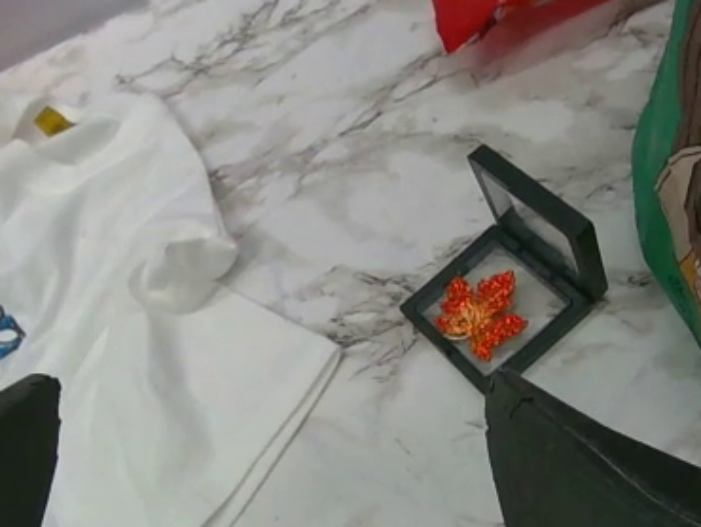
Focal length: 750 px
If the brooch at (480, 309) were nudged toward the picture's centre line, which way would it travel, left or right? left
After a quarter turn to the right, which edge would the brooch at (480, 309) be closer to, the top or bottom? bottom
